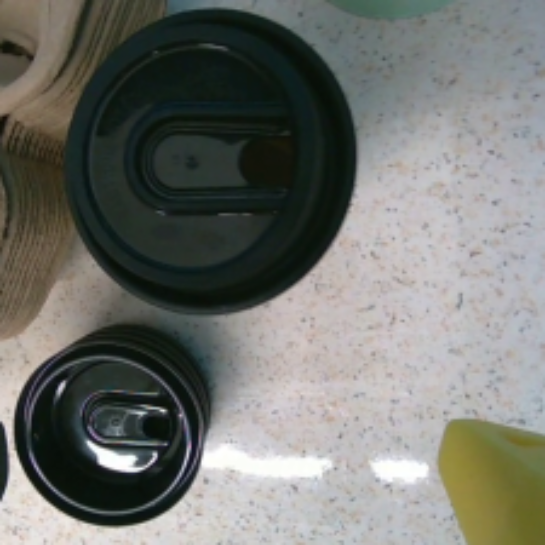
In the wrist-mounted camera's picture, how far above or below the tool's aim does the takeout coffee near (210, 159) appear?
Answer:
Up: 1.9 inches.
